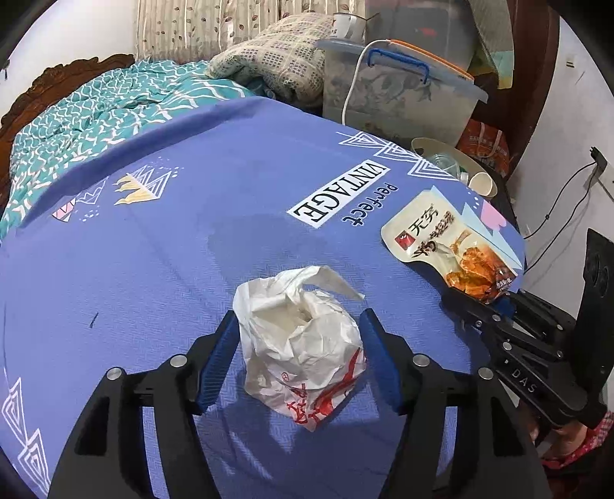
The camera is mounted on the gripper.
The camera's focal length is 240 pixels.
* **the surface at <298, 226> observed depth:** 210 mm.
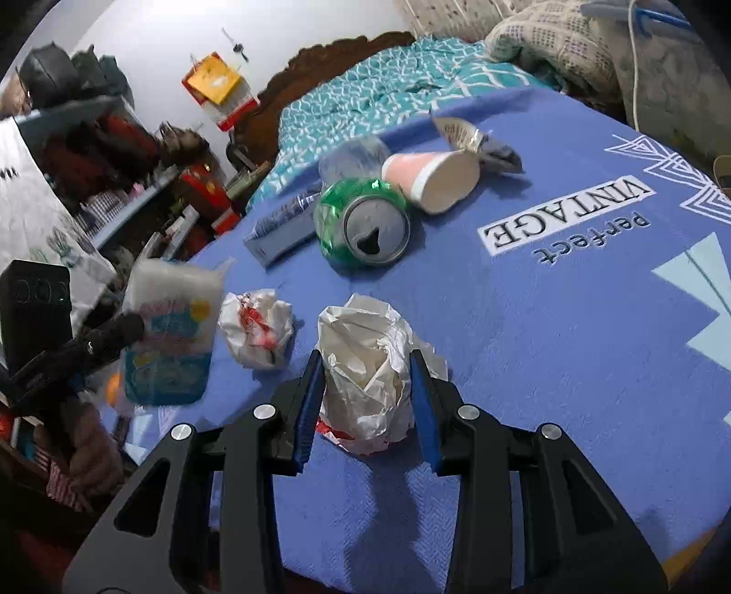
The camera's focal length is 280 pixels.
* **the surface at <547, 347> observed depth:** 122 mm.
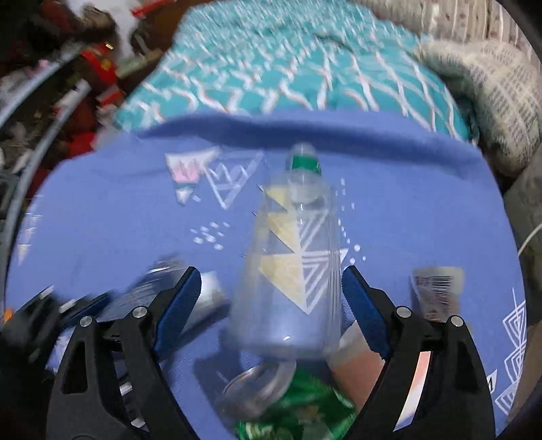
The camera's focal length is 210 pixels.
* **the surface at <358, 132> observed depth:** 238 mm.
